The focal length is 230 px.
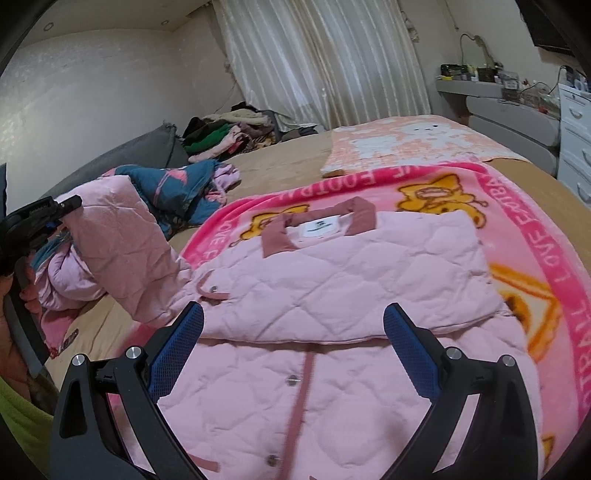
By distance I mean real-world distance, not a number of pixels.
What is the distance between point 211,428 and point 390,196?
0.55 metres

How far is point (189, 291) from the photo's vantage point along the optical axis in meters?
0.38

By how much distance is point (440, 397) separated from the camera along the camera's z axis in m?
0.04

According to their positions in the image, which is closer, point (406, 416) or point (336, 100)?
point (406, 416)

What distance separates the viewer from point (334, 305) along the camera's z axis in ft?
0.82

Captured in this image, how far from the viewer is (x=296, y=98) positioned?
2.27m

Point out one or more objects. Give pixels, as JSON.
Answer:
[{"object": "pink cartoon blanket", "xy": [517, 207]}]

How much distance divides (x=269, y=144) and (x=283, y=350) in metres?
2.32

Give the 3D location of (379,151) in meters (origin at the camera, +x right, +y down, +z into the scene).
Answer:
(0.337, -0.357, 0.797)

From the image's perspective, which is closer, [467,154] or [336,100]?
[467,154]

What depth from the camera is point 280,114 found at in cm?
239.8

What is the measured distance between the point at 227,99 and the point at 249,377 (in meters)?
3.00

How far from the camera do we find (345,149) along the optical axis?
3.125ft

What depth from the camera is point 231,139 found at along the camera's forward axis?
184.1 cm

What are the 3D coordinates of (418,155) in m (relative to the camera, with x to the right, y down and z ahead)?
(0.432, -0.302, 0.658)

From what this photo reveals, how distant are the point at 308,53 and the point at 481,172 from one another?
2.39 m

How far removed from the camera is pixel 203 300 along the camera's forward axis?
1.162ft

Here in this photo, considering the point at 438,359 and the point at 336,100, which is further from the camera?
the point at 336,100
